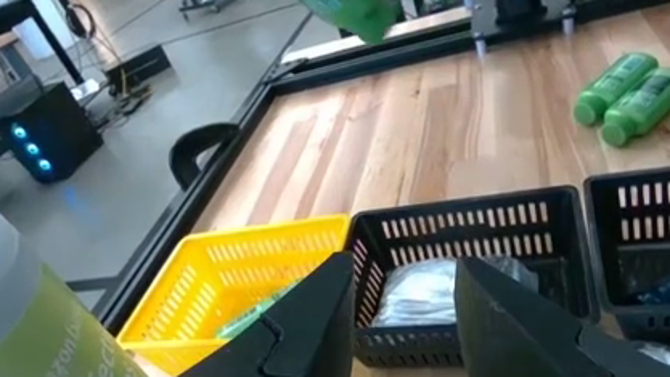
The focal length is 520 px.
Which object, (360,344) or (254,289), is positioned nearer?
(360,344)

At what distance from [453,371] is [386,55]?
0.513 meters

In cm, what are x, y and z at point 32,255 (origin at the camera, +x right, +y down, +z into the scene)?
(-11.3, 2.5, 19.9)

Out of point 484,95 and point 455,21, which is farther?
point 455,21

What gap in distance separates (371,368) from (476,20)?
52.3 centimetres

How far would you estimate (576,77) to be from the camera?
533mm

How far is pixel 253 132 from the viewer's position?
71.9 centimetres

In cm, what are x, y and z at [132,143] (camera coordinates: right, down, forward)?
(-135.3, -30.1, 356.4)

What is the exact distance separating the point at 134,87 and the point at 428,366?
15.275ft

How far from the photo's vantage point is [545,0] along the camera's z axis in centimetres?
65.4

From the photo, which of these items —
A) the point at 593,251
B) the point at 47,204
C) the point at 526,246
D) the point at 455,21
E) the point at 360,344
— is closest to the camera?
the point at 593,251

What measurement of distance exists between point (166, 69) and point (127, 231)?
2.521 meters

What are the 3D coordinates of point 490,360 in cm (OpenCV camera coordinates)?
(2.6, 2.9, 8.4)

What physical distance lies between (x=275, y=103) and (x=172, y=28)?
486.0 centimetres

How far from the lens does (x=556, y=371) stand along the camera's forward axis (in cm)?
6.3

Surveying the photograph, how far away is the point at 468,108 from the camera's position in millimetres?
561

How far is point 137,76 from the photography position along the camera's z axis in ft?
14.562

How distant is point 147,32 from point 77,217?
2623 mm

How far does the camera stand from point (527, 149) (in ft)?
1.518

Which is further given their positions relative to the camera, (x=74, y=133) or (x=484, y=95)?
(x=74, y=133)

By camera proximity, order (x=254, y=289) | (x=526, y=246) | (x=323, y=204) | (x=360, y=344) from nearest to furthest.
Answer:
(x=360, y=344) < (x=526, y=246) < (x=254, y=289) < (x=323, y=204)

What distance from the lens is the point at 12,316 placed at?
17.5 centimetres

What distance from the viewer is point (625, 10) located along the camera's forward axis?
2.011 ft
